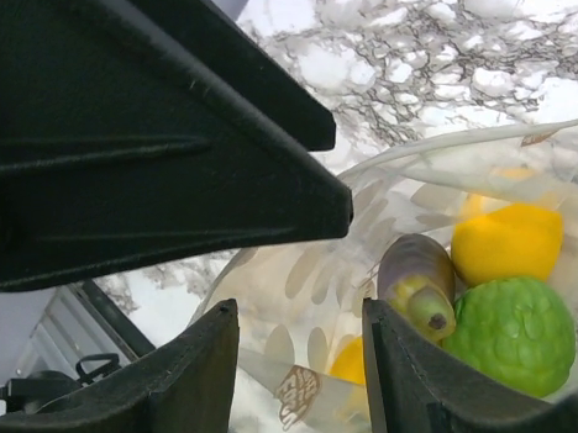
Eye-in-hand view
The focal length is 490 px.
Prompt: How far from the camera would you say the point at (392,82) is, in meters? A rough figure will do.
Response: 0.46 m

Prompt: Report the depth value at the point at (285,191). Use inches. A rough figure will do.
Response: 4 in

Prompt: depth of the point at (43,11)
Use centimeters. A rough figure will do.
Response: 8 cm

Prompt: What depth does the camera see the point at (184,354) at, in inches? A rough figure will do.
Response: 4 in

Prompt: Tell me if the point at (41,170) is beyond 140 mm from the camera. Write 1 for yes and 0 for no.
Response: 0

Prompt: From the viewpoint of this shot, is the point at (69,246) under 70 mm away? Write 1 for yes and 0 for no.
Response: 0

